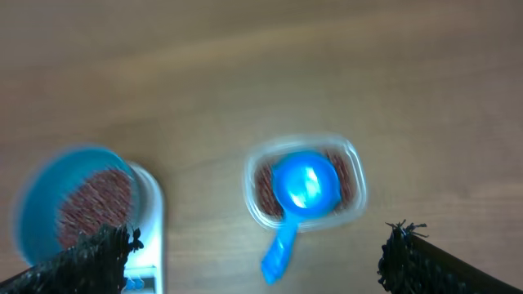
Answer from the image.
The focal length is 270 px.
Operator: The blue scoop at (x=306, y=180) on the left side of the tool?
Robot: no
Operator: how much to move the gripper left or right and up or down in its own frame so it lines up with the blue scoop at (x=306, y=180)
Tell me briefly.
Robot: Go 6.2 centimeters right and 12.2 centimeters down.
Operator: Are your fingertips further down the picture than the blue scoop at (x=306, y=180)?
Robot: Yes.
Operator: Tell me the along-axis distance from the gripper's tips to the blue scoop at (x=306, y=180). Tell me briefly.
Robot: 23.7 centimeters.
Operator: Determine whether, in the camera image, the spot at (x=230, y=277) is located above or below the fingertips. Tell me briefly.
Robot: In the camera image, the spot at (x=230, y=277) is below the fingertips.
